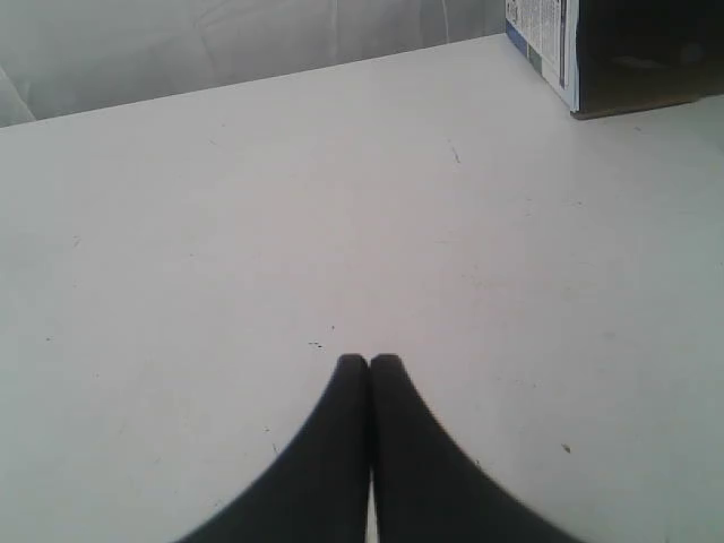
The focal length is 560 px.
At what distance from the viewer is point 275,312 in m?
0.35

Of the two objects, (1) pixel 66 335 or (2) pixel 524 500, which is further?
(1) pixel 66 335

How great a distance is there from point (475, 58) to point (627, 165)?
27.1cm

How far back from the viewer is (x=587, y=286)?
32.6 centimetres

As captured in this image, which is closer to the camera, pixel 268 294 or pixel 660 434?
pixel 660 434

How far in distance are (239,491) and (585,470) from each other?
15.7cm

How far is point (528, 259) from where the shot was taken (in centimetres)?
35.2

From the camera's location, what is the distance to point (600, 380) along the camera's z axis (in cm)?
27.6

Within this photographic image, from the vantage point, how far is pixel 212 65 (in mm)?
745

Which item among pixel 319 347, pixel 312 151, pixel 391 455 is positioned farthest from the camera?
pixel 312 151

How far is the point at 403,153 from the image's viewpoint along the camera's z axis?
486 mm

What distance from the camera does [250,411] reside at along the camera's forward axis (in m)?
0.30

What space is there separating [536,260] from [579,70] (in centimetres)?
19.2

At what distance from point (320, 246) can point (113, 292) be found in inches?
5.91

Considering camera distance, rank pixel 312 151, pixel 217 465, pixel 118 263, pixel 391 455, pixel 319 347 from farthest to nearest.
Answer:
1. pixel 312 151
2. pixel 118 263
3. pixel 319 347
4. pixel 217 465
5. pixel 391 455

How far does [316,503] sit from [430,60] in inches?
25.26

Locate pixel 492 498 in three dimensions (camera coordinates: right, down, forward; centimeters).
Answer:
(1.6, 3.0, 6.7)

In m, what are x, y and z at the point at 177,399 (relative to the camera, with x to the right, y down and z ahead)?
(-0.102, 0.086, 0.312)

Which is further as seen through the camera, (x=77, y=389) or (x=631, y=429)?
(x=77, y=389)

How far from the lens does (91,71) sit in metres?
0.74

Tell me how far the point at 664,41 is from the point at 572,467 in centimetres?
38.0

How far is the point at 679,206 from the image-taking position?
369 mm

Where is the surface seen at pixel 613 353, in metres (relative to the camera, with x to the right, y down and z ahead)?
(0.130, 0.055, 0.287)
